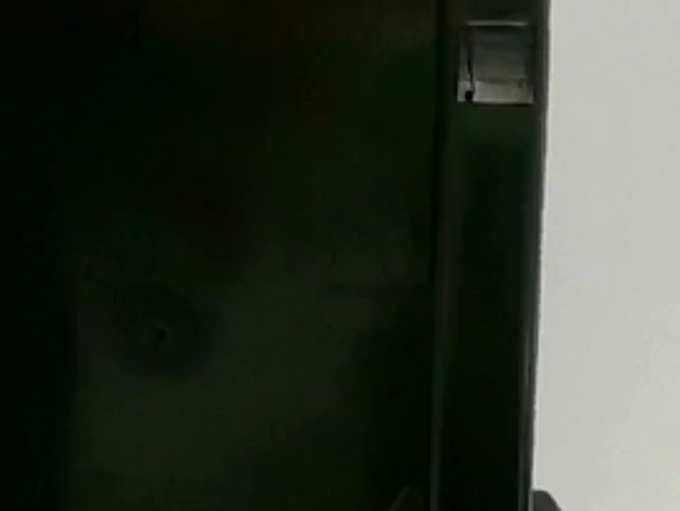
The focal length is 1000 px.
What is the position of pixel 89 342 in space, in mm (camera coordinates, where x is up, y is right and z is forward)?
(-18, -49, 207)

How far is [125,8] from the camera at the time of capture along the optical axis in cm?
20.7

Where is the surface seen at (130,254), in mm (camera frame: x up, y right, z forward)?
(0, -41, 207)

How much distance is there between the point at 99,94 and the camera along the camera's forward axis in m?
0.207

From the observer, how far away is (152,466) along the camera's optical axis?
206mm

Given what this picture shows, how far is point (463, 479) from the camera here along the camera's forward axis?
92mm

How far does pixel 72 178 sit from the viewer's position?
0.207 meters

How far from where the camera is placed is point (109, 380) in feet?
0.676

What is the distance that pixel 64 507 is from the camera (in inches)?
8.16

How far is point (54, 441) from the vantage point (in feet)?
0.680

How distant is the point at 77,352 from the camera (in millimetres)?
207
